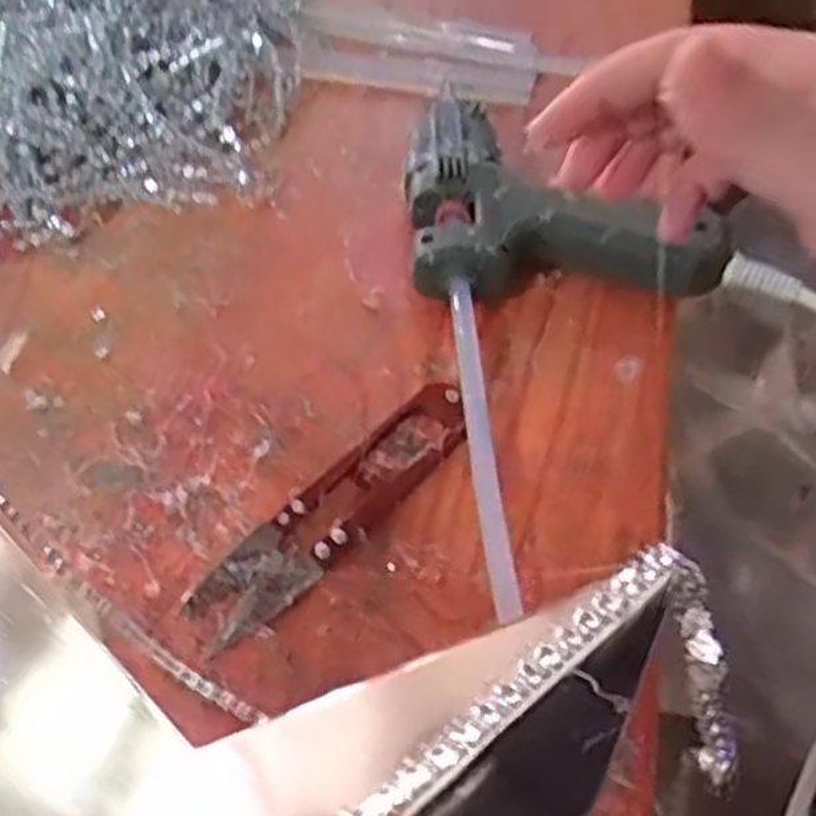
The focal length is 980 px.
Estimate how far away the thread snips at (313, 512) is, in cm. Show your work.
Opposite edges: (192, 619), (454, 388)
Actual size ≈ 10.8 cm
Apparent size = sqrt((454 - 192)^2 + (619 - 388)^2) = 349 px
Depth = focal length * actual size / apparent size = 980 * 10.8 / 349 = 30.3 cm
